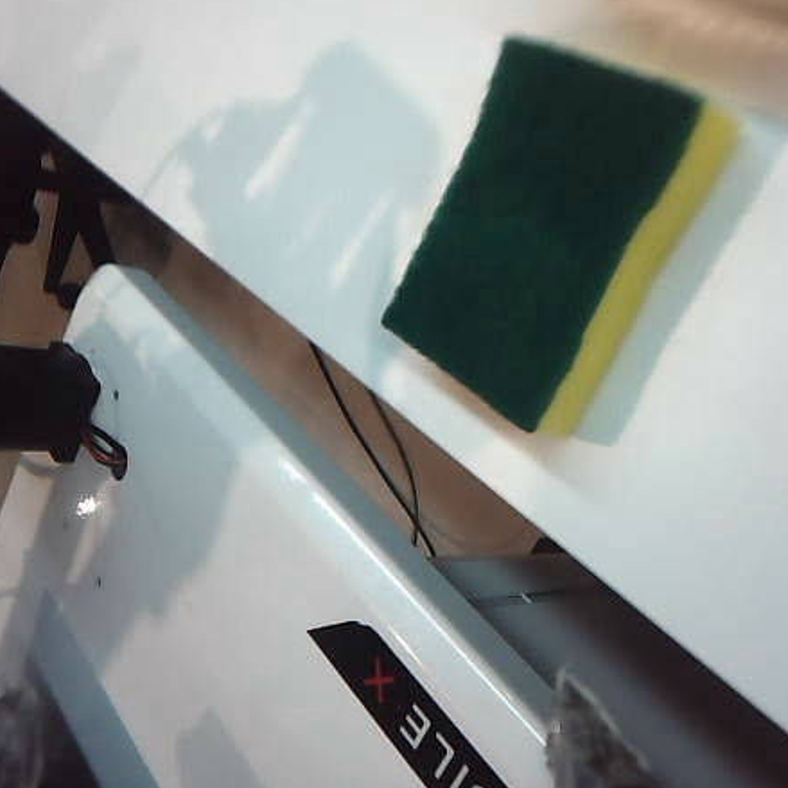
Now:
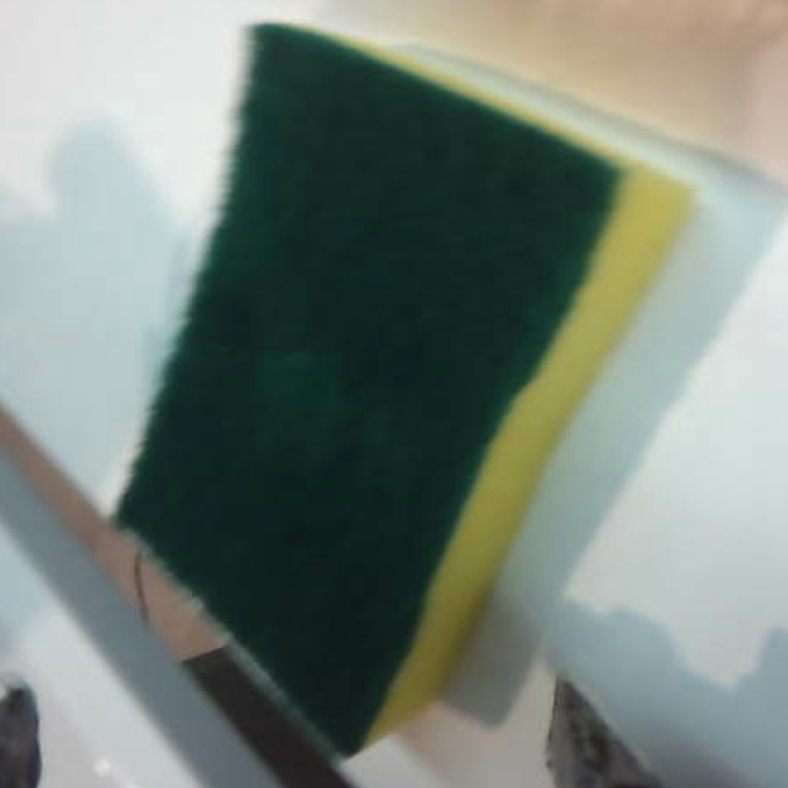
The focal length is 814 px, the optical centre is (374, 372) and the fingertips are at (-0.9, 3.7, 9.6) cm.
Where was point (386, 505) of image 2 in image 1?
[564, 285]
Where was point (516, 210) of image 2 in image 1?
[648, 120]
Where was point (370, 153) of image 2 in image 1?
[567, 100]
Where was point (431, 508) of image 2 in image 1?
[592, 280]
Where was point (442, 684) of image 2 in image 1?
[578, 422]
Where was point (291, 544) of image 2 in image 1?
[502, 319]
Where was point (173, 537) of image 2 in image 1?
[421, 328]
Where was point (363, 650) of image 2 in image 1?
[544, 364]
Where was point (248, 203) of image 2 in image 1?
[491, 131]
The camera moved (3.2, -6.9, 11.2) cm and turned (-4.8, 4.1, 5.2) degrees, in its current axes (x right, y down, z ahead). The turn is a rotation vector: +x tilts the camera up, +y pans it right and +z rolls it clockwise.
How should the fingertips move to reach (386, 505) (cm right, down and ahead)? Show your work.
In image 1: (564, 285)
Lens distortion: small
Without the rotation = (564, 285) rotated by (4.8, -4.1, -5.2) degrees = (494, 203)
Disparity in y = 203 - 505 = -302 px
Pixels from centre = 203 - 372 = -169 px
Depth = (focal length · move down - pixels from centre · move ahead) / disparity = (814 · (-6.9) - (-169) · 11.2) / (-302) = (-5616.6 - (-1892.8)) / (-302) = -3723.8 / (-302) = 12.3 cm
Right of the camera = (x - centre x) · depth / focal length = (386 - 374) · 12.3 / 814 = 0.2 cm
Down from the camera = (y - centre y) · depth / focal length = (505 - 372) · 12.3 / 814 = 2.0 cm
From the fingertips = (right, down, depth) - fingertips = (0.2, 2.0, 12.3) - (-0.9, 3.7, 9.6) = (1.1, -1.7, 2.7) cm
Between the fingers? no
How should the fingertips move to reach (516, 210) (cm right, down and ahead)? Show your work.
In image 1: (648, 120)
Lens distortion: small
Without the rotation = (648, 120) rotated by (4.8, -4.1, -5.2) degrees = (565, 27)
Disparity in y = 27 - 210 = -183 px
Pixels from centre = 27 - 372 = -345 px
Depth = (focal length · move down - pixels from centre · move ahead) / disparity = (814 · (-6.9) - (-345) · 11.2) / (-183) = (-5616.6 - (-3864)) / (-183) = -1752.6 / (-183) = 9.6 cm
Right of the camera = (x - centre x) · depth / focal length = (516 - 374) · 9.6 / 814 = 1.7 cm
Down from the camera = (y - centre y) · depth / focal length = (210 - 372) · 9.6 / 814 = -1.9 cm
From the fingertips = (right, down, depth) - fingertips = (1.7, -1.9, 9.6) - (-0.9, 3.7, 9.6) = (2.6, -5.6, 0.0) cm
Between the fingers? no
